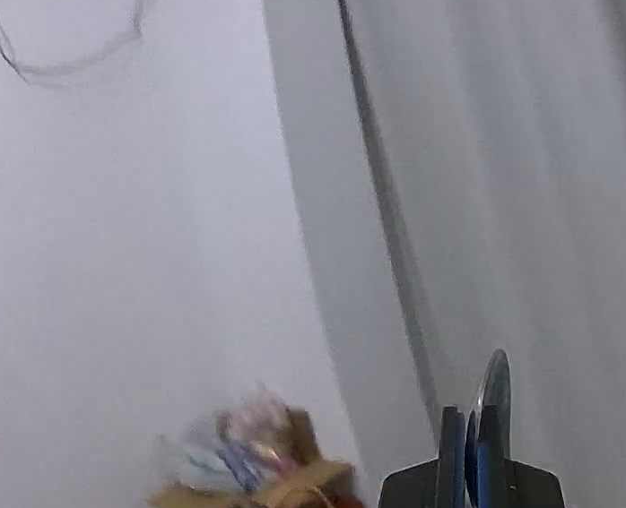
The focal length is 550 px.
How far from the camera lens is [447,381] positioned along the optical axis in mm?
1474

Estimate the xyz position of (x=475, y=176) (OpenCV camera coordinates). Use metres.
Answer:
(0.382, -0.188, 1.269)

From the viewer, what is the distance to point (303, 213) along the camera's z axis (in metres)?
1.474

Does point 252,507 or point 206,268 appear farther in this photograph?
point 206,268

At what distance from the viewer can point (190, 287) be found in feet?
6.377

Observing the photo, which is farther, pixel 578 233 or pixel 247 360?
pixel 247 360

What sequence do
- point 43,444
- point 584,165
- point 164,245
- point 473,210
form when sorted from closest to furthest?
point 584,165 → point 473,210 → point 43,444 → point 164,245

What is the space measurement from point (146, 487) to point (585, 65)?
5.894ft

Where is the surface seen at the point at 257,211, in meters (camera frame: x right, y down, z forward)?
(-0.155, -0.116, 1.525)

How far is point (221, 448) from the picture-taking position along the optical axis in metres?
1.589

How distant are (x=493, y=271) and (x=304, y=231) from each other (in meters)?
0.503

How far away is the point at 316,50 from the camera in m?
1.587

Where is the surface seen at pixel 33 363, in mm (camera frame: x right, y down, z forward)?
(-930, 319, 1604)

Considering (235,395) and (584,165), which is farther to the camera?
(235,395)

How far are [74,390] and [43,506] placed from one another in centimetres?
40.6

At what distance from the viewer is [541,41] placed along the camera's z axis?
3.503 ft

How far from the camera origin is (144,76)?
1.931 metres

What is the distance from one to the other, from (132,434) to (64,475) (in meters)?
0.289

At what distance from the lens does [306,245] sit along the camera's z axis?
4.790ft

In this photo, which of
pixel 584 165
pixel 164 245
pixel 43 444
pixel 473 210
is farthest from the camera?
pixel 164 245

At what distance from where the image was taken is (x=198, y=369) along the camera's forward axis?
6.293 ft

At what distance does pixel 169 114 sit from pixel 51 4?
66.8 cm

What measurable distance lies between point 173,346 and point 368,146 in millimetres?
946
